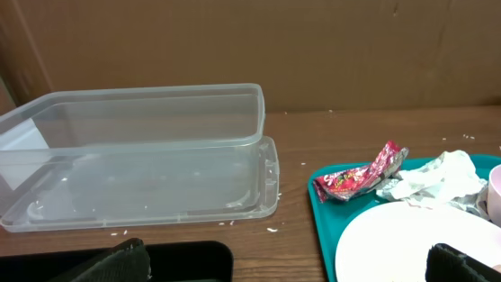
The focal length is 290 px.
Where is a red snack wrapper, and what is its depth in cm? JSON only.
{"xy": [344, 185], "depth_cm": 36.4}
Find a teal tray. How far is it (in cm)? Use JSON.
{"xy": [335, 213], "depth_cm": 34.6}
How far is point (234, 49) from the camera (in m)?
0.55
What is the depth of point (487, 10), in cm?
53.7
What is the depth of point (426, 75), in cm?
59.6
